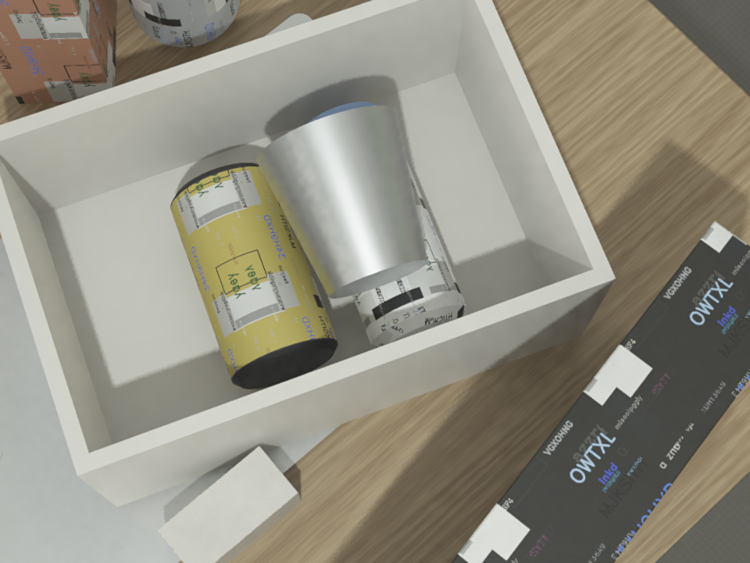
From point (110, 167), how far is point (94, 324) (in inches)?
3.81

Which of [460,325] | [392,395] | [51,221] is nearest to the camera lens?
[460,325]

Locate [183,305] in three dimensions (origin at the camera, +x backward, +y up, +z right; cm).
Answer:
(-85.7, -1.5, -11.8)

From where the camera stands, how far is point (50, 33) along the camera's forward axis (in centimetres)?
80.6

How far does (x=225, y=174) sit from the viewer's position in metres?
0.812

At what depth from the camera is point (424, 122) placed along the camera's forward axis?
2.933 feet

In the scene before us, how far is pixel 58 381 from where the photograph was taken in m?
0.724

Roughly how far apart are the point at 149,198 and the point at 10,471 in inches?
7.43

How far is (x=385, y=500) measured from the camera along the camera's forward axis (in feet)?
2.713

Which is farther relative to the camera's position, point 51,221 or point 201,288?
point 51,221

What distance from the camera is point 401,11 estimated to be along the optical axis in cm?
79.4

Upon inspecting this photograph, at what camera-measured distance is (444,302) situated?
80.0cm

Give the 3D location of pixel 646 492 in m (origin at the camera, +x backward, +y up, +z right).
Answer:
(-0.624, -0.095, 0.122)

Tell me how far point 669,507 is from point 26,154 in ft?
1.406

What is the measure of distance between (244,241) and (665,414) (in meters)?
0.279

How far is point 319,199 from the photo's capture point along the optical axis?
29.33 inches
